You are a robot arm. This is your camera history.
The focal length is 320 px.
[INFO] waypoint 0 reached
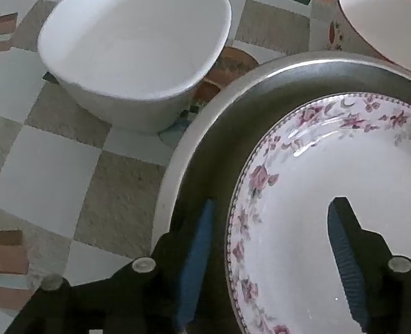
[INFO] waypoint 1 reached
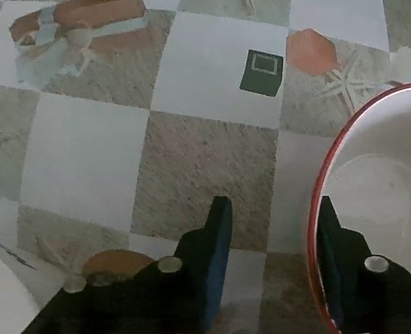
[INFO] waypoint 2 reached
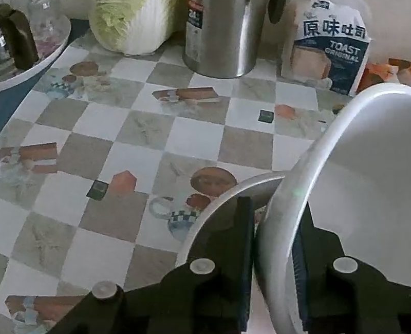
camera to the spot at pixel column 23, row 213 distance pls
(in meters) 0.322
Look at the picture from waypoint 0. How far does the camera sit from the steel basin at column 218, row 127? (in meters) 0.146
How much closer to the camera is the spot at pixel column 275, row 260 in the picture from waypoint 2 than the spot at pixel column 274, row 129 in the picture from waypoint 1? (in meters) 0.079
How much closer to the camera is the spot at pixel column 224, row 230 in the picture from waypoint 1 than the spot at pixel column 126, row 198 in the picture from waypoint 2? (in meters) 0.239
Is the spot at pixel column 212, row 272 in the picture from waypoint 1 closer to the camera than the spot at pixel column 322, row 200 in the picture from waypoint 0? yep
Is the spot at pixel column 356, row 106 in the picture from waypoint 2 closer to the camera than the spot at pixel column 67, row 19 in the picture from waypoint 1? yep
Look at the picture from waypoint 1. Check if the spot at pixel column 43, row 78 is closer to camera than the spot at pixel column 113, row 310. nope
